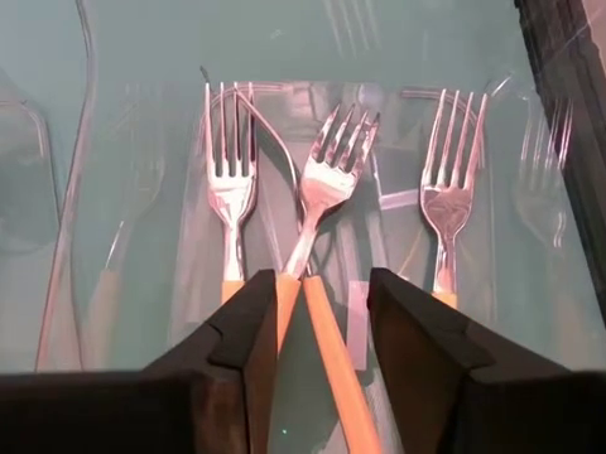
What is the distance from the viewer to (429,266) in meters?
0.198

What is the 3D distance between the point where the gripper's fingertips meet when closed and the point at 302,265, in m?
0.079

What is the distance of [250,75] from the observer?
218 millimetres

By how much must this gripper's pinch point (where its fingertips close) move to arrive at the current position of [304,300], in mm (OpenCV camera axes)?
(-3, 15, 76)

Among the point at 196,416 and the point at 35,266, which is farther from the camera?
the point at 35,266

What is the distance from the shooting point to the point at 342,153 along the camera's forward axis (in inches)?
7.90

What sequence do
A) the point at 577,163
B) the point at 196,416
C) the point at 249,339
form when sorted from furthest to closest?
1. the point at 577,163
2. the point at 249,339
3. the point at 196,416

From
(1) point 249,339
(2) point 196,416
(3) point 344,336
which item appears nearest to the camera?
(2) point 196,416

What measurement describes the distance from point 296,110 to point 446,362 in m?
0.171

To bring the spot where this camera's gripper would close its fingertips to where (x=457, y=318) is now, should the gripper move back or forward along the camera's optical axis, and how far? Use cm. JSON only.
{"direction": "back", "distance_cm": 2.9}

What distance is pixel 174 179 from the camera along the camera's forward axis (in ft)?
0.674

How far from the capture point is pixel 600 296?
0.196 m

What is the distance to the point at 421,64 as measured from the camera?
220 millimetres

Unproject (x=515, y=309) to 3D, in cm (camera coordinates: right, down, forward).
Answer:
(9.8, 3.8, 19.5)

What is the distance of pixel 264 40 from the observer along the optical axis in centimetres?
22.2

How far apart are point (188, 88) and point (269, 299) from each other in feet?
0.544

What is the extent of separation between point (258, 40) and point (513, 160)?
146 mm

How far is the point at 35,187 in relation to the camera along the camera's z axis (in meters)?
0.203

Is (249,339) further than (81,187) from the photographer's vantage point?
No

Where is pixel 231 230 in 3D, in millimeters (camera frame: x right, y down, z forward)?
(-34, 1, 193)

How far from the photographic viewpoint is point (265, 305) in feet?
0.277

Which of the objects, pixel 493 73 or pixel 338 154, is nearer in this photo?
pixel 338 154

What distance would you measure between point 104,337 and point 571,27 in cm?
27.9

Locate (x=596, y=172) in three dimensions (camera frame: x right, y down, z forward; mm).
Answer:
(139, -26, 203)

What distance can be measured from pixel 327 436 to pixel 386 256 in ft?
0.278

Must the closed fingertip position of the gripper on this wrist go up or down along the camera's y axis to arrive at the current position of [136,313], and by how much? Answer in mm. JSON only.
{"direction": "down", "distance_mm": 23}

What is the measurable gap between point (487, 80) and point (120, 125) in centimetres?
19.4
